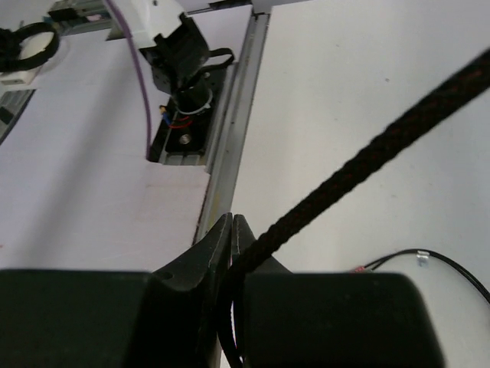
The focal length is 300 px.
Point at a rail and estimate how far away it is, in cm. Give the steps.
Location: (230, 146)
Endpoints: (223, 125), (247, 130)
Span in the image = sqrt((247 - 223)^2 + (130 - 125)^2) = 25 px
Actual span ≈ 4.1 cm
Distance = focal length * actual span / span in the image = 300 * 4.1 / 25 = 49.2 cm
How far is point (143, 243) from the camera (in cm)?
41.2
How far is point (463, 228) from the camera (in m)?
0.318
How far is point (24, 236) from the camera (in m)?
0.478
